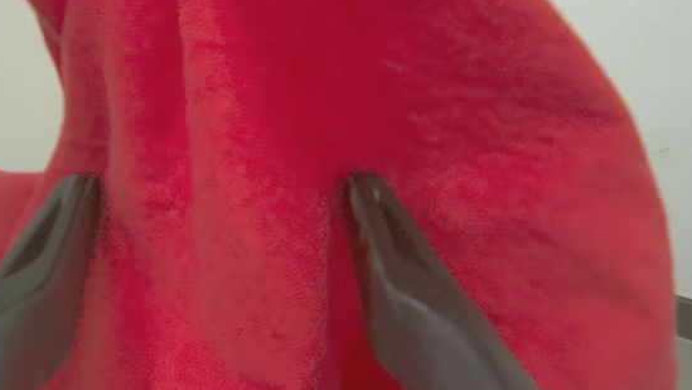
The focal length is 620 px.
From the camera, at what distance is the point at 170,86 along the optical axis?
0.089 meters

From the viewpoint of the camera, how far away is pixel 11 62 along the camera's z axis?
2.271 feet

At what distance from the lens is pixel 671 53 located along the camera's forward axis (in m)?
0.527

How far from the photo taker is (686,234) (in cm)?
61.0

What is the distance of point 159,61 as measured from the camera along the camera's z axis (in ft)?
0.288

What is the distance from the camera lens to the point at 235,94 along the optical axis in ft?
0.287

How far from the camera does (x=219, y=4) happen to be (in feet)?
0.273

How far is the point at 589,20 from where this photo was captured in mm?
541

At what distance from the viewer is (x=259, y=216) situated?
0.295 feet
